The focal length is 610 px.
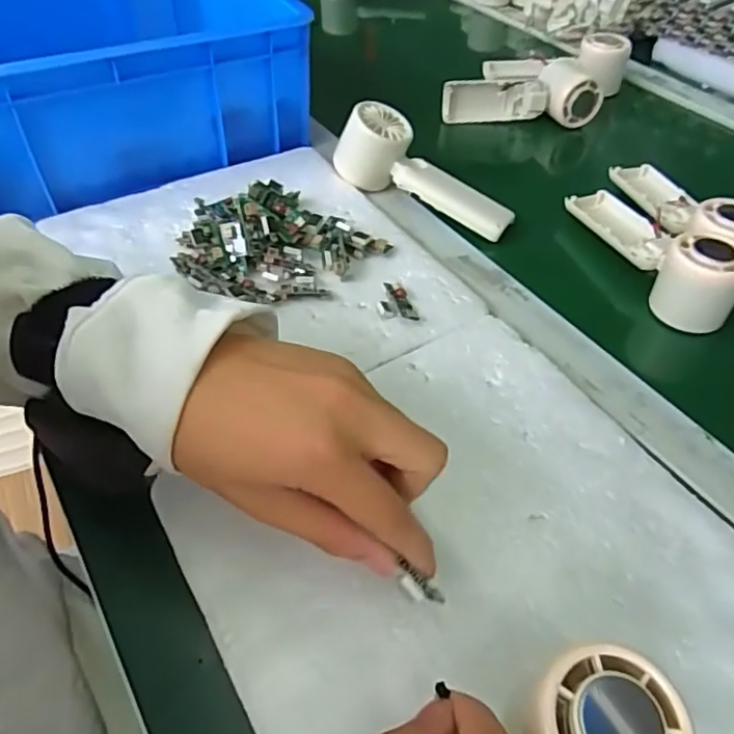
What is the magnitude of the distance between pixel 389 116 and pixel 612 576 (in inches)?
15.73

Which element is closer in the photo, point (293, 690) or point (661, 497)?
point (293, 690)

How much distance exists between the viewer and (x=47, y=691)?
284 millimetres

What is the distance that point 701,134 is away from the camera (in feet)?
2.566

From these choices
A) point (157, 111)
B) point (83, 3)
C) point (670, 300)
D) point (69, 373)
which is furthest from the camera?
point (83, 3)

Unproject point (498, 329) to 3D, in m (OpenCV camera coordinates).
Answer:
(0.090, -0.026, 0.410)

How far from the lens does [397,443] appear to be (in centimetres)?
24.8

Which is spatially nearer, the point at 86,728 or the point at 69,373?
the point at 69,373

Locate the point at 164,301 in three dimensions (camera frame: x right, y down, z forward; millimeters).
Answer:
(-87, -28, 264)

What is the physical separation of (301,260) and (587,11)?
0.603m

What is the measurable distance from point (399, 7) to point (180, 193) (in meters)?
0.614

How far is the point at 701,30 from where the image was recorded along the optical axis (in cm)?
70.2

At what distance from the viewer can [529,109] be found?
63.2cm

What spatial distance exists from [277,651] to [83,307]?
17.2cm

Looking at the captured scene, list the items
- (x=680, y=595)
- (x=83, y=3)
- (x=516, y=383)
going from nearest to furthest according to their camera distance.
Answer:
(x=680, y=595)
(x=516, y=383)
(x=83, y=3)

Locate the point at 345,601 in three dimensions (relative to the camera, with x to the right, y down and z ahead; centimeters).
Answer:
(-1.0, 11.1, 29.0)

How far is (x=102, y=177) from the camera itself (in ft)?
1.664

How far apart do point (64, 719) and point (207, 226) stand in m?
0.301

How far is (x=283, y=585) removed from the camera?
0.977 ft

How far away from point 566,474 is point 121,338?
238mm

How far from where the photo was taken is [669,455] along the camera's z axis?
1.169 ft

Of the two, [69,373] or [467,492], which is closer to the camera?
[69,373]

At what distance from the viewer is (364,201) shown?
52.3 centimetres
